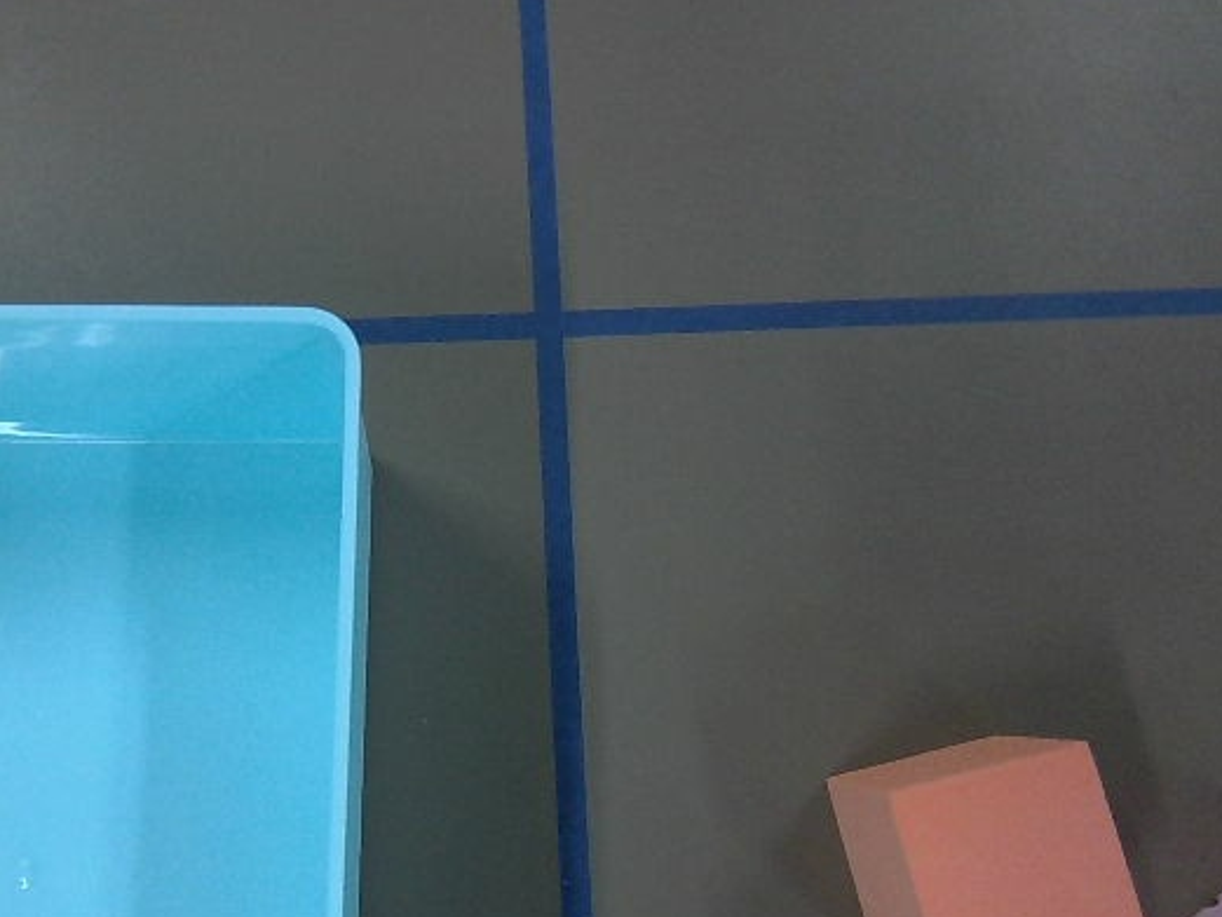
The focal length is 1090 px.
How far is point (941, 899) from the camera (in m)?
0.303
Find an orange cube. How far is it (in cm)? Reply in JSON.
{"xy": [990, 871], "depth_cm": 30.4}
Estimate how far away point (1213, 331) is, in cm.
39.0
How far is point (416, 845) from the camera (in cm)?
36.6
